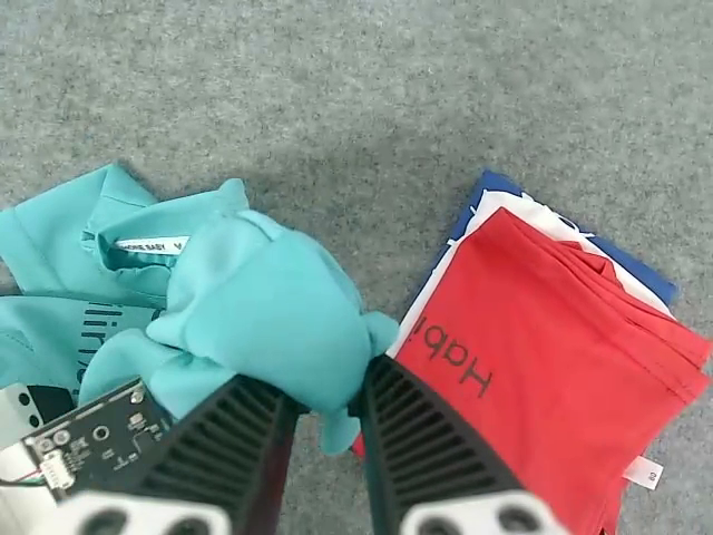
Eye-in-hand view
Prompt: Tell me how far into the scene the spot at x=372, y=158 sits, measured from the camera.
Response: ~31.6 cm.

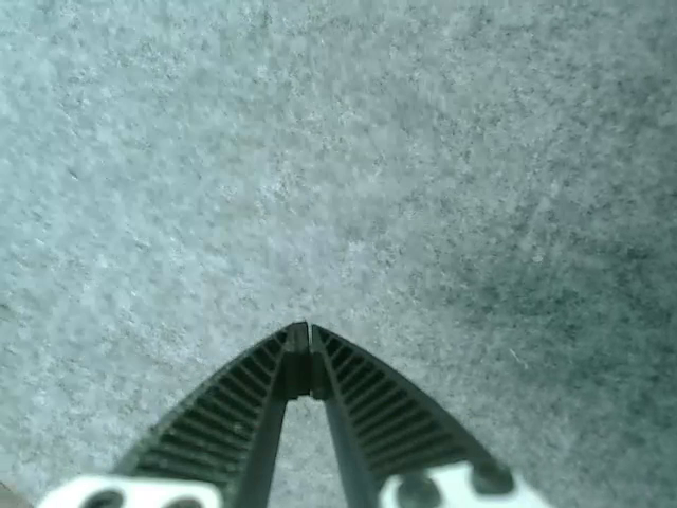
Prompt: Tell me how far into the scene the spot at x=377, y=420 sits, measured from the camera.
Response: ~9.3 cm.

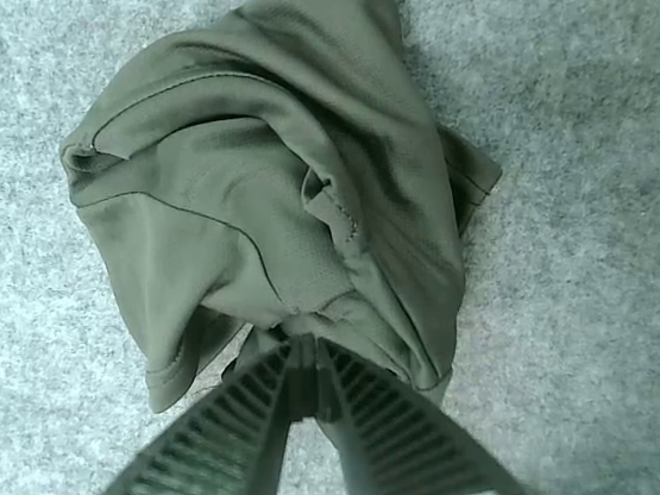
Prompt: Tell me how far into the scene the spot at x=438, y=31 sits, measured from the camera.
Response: ~21.7 cm.

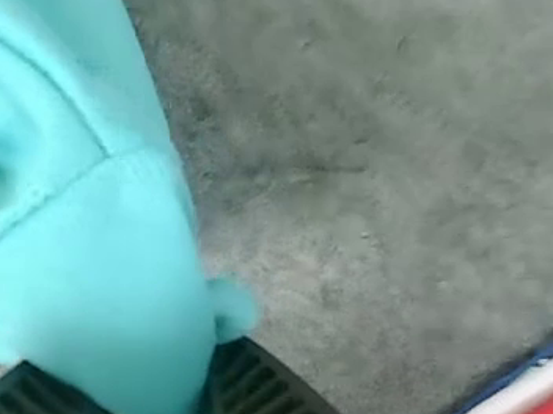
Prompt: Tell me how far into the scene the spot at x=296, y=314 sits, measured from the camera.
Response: ~26.8 cm.

